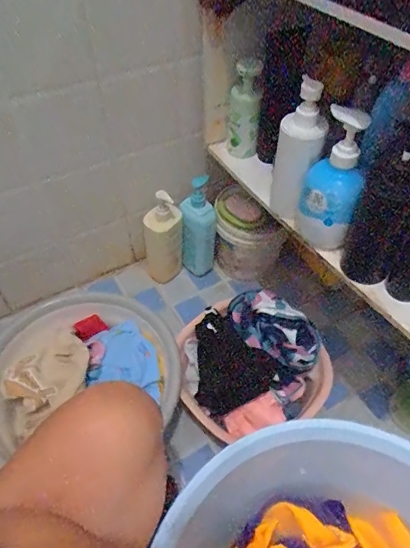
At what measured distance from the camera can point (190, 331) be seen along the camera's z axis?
81.8cm

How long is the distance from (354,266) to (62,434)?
0.444 meters

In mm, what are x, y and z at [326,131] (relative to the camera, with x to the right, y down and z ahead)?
(171, -200, 562)

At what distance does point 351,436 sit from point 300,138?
40.4 centimetres

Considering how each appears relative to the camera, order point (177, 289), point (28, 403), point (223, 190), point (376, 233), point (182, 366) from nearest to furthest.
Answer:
1. point (376, 233)
2. point (28, 403)
3. point (182, 366)
4. point (223, 190)
5. point (177, 289)

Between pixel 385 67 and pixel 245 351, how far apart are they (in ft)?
1.578

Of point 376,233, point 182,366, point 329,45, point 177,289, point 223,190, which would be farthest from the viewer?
point 177,289

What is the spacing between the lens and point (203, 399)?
721mm

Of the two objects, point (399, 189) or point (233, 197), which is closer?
point (399, 189)

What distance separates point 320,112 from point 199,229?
0.456 meters

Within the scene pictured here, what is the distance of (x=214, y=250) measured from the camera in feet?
3.291

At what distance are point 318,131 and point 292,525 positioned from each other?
0.520 m

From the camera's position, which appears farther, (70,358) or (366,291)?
(70,358)

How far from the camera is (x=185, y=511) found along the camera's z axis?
42.1 cm

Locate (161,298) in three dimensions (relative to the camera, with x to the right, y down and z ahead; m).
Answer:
(-0.115, 0.065, 1.053)

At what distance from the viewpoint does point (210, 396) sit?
72.1 centimetres

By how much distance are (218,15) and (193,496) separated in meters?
0.707

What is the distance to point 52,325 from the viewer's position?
2.727 feet

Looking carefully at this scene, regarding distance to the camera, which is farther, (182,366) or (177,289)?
(177,289)

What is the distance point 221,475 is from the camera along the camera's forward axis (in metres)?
0.449

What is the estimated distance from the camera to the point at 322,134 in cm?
56.6

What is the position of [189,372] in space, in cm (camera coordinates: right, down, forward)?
(-3.0, 18.8, 77.1)

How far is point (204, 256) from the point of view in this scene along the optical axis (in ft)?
3.304
